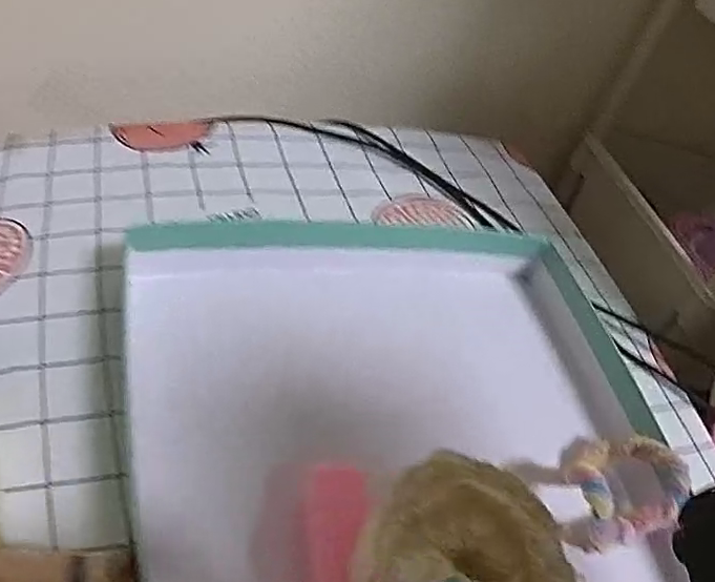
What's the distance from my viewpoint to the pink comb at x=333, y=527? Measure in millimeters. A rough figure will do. 207 millimeters
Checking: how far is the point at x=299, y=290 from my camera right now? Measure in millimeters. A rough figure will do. 317 millimeters
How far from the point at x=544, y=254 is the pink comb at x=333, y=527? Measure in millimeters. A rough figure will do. 216 millimeters
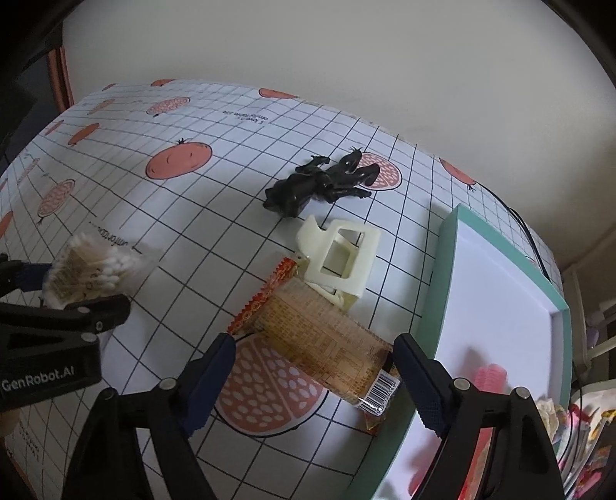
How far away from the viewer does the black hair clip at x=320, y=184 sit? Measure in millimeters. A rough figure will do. 163 millimeters
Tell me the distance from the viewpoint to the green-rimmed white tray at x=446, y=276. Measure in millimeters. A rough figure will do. 144 millimeters
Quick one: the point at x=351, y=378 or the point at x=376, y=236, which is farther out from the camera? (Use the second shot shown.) the point at x=376, y=236
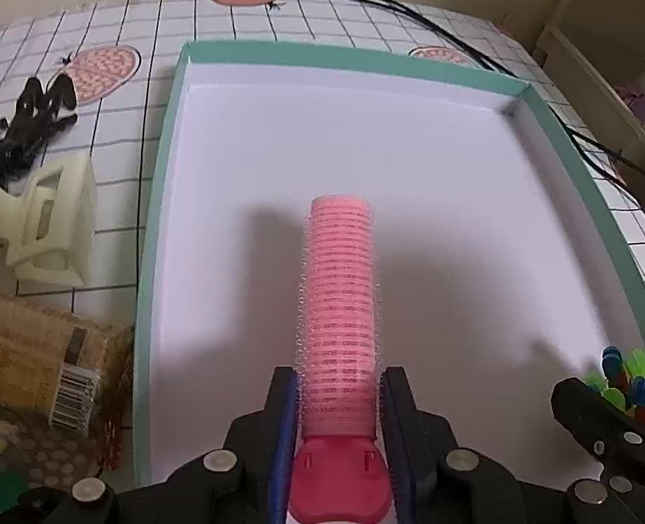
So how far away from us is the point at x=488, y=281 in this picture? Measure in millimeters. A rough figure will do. 194 millimeters
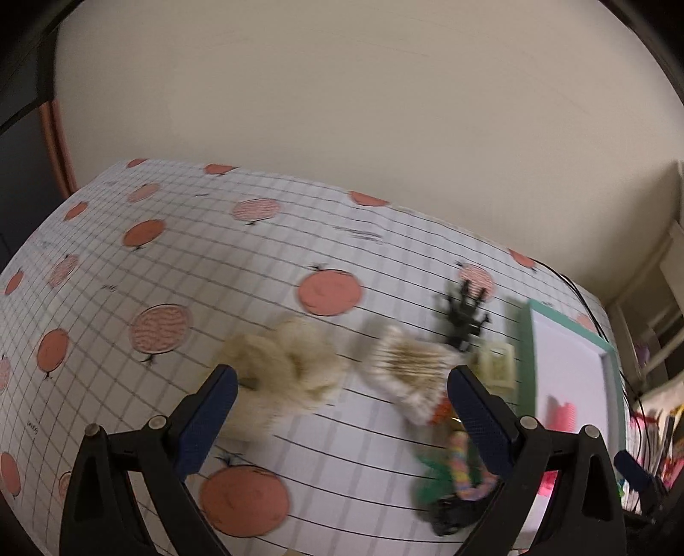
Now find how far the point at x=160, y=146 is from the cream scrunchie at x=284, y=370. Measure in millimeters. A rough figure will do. 659 millimeters
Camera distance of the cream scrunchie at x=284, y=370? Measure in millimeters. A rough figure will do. 173 millimeters
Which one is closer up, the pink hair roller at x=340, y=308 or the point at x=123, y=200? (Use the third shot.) the pink hair roller at x=340, y=308
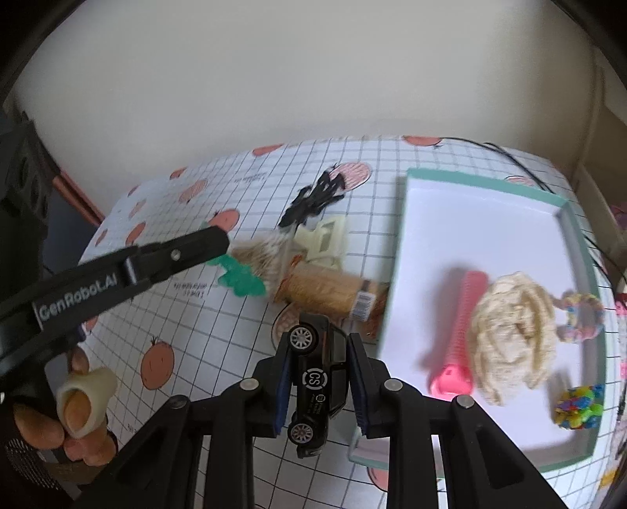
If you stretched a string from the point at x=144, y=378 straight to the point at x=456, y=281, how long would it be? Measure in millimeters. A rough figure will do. 369 millimeters
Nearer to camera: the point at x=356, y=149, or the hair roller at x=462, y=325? the hair roller at x=462, y=325
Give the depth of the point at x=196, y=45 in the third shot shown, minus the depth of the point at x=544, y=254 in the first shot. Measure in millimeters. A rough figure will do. -146 millimeters
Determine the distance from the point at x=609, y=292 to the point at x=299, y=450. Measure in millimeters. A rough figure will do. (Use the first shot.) 244 millimeters
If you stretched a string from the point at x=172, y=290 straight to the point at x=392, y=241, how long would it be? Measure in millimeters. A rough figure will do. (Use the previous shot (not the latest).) 280 millimeters
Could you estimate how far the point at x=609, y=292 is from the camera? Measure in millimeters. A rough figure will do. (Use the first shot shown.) 397 millimeters
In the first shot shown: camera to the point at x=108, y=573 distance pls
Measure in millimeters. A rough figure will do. 178 millimeters
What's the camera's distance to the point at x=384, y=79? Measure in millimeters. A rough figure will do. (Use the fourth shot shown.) 295 millimeters
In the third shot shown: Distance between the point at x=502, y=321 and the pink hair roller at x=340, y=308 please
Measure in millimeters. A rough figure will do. 90 millimeters
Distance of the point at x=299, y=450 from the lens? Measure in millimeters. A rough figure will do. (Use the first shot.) 253 millimeters
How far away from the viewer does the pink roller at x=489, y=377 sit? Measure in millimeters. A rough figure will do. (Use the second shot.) 117 millimeters
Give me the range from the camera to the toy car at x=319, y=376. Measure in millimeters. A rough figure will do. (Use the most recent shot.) 102 millimeters
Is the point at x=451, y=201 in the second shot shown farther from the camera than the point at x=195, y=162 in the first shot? no
